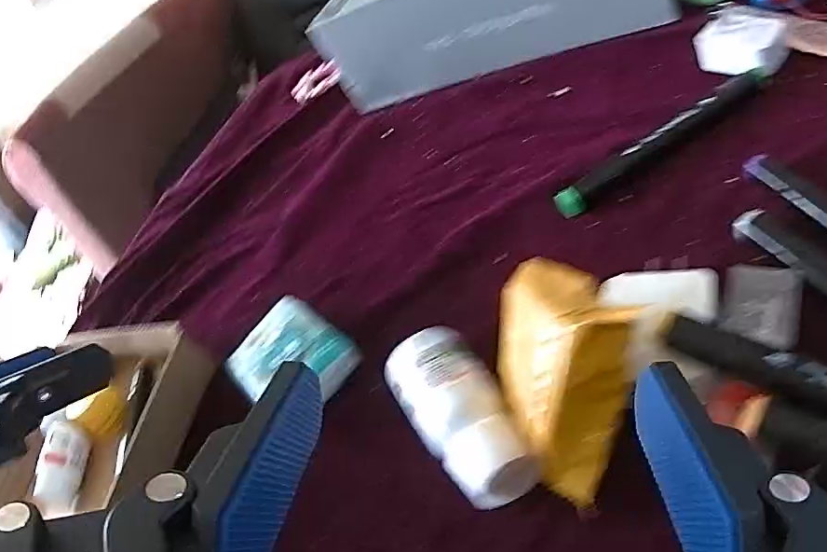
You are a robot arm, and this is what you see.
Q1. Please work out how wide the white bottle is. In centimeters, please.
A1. 3.6 centimeters

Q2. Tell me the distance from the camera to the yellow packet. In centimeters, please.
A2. 17.5 centimeters

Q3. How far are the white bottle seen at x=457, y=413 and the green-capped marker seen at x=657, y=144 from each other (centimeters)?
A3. 17.6 centimeters

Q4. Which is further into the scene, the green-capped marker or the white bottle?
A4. The green-capped marker

